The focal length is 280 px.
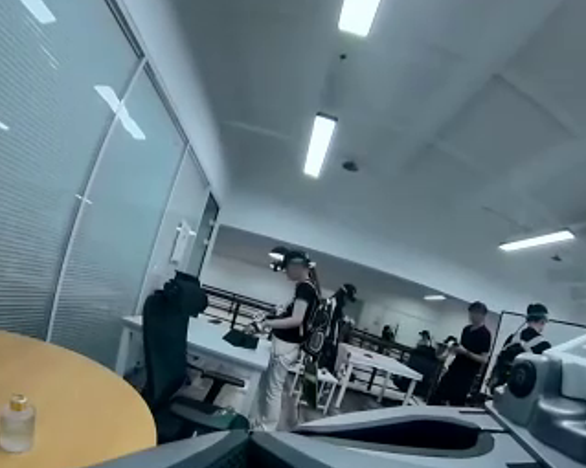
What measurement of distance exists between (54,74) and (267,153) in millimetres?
3468

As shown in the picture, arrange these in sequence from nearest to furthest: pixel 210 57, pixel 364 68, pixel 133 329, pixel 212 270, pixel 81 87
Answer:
pixel 81 87 → pixel 133 329 → pixel 210 57 → pixel 364 68 → pixel 212 270

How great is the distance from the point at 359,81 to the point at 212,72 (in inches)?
60.52

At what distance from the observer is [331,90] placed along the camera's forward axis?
3197mm

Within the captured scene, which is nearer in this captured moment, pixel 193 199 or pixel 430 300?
pixel 193 199

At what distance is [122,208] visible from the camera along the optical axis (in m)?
1.725

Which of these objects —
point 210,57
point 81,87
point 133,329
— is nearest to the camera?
point 81,87

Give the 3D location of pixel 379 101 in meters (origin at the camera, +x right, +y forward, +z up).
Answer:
(1.009, 3.217, 1.546)

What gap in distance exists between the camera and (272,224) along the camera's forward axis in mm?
4541

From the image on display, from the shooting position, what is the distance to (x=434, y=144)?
11.850 ft

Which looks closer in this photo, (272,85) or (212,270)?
(272,85)

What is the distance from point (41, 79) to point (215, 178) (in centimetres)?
291.9

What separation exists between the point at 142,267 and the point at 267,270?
2824 millimetres

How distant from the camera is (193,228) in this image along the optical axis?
3359mm

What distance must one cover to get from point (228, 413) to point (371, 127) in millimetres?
3602

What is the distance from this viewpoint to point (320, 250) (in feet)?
14.812

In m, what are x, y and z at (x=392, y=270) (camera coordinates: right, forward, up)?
(1.639, 4.530, -0.562)

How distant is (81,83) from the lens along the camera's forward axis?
1.102 meters

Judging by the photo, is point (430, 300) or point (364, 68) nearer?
point (364, 68)

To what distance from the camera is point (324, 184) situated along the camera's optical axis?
4.664 m

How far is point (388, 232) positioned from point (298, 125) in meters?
2.192

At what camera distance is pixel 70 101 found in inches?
41.87

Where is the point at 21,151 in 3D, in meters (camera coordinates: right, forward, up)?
(-1.085, 0.845, 0.415)
